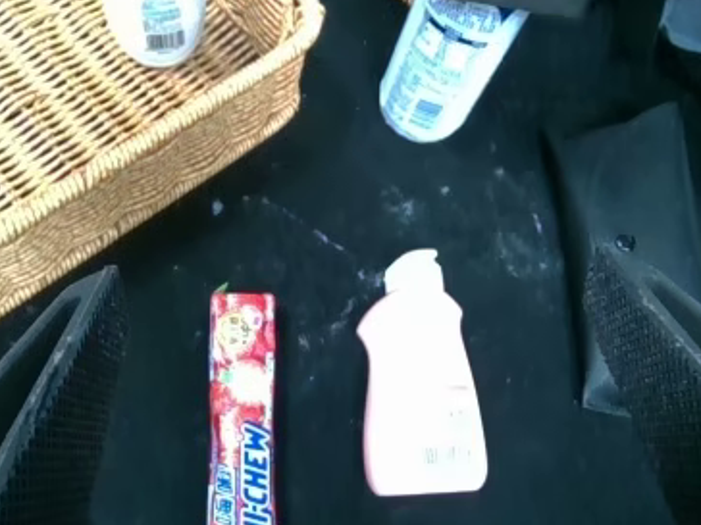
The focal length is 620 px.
gripper aperture needed for the pink bottle?
46 millimeters
What's the 3D distance the pink bottle near (420,399) to the red HI-CHEW stick near (245,435)?
79 millimeters
Report the longest visible dimension of the pink bottle.
113 millimeters
Distance of the red HI-CHEW stick from the lens?
271 millimeters
From where this photo was taken, how far away is the pink bottle?
278 millimeters
